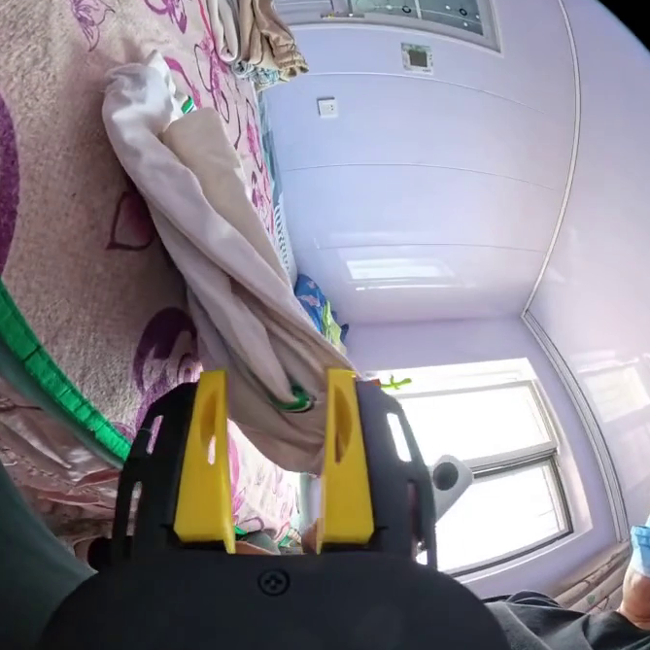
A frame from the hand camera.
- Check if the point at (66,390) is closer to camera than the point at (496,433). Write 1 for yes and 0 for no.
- 1
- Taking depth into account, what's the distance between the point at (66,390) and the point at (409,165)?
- 2.51 meters
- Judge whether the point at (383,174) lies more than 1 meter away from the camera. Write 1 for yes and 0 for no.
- 1
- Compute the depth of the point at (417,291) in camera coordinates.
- Approximately 2.91 meters.
